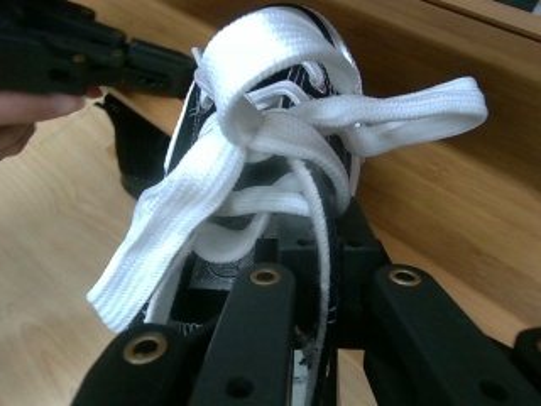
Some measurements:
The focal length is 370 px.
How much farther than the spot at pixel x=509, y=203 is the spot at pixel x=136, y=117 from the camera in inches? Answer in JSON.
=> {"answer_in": 5.6}
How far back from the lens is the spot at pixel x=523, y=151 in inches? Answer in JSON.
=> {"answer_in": 7.7}
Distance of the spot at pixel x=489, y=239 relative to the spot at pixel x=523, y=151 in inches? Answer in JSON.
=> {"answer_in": 2.4}
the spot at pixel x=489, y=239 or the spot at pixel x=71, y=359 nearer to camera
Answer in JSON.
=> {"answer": "spot at pixel x=489, y=239"}
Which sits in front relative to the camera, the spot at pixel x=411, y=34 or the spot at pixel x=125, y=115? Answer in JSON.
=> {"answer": "spot at pixel x=411, y=34"}
